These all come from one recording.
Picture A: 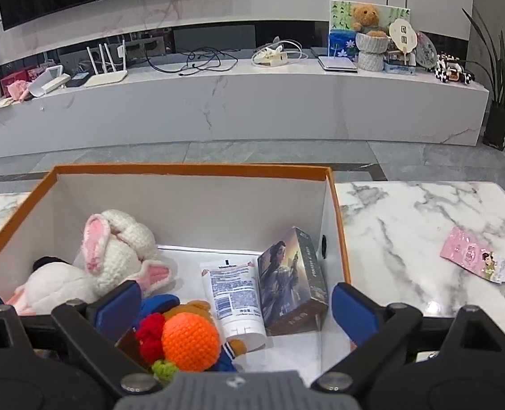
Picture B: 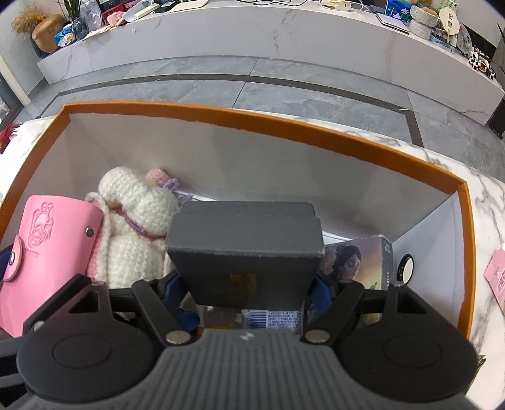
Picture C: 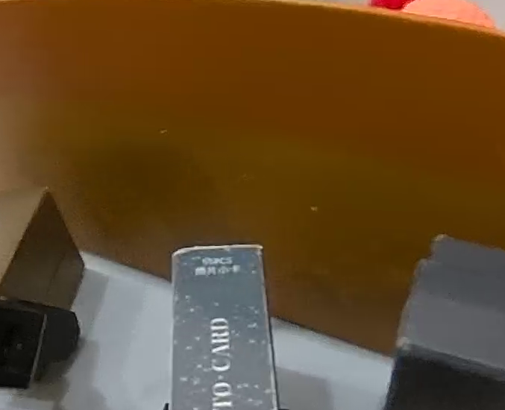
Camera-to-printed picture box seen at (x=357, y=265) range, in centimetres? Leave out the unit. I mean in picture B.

14.5

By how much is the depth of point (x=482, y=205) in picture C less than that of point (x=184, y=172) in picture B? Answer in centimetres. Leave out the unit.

6.7

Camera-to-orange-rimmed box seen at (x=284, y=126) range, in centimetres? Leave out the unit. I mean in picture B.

11.1

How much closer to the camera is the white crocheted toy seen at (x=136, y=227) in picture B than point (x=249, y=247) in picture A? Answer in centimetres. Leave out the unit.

22.8

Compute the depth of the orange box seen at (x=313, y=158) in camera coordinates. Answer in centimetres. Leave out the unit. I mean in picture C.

13.7

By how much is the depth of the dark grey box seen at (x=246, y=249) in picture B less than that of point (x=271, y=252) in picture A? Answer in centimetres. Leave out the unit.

23.6

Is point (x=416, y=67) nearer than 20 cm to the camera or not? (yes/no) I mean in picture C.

Yes.

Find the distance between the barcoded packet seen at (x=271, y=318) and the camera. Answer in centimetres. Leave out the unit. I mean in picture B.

15.1

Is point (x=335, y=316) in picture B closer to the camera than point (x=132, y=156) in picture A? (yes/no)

Yes.

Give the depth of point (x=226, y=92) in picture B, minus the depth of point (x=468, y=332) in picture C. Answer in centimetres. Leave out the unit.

81.5

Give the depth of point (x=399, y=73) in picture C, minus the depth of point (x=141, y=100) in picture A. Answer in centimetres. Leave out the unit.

-121.6

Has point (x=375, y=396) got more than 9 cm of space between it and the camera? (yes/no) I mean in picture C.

Yes.

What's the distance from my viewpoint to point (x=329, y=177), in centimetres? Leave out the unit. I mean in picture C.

13.8

